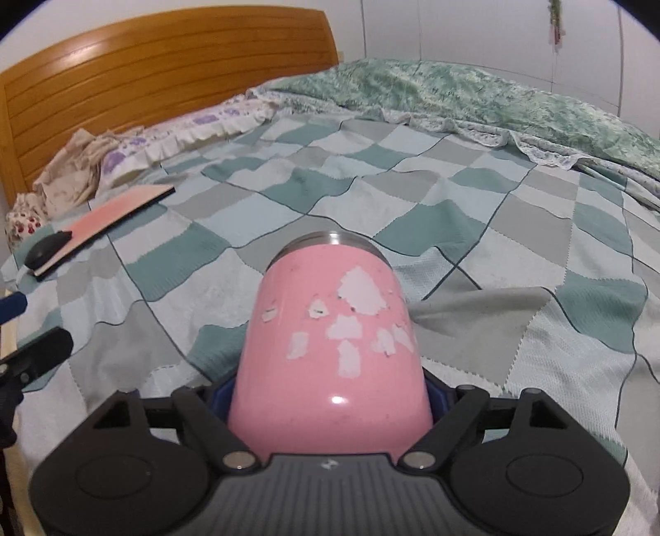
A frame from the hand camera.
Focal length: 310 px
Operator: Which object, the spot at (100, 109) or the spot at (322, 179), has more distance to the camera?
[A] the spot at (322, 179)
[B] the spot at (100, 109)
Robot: B
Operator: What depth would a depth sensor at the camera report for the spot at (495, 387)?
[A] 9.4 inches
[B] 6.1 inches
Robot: B
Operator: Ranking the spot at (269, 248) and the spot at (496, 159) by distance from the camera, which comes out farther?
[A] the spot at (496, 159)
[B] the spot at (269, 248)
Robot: A
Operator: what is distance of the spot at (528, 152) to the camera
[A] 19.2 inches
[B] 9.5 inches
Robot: A
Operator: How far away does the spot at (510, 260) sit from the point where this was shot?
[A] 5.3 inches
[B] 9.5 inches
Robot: B
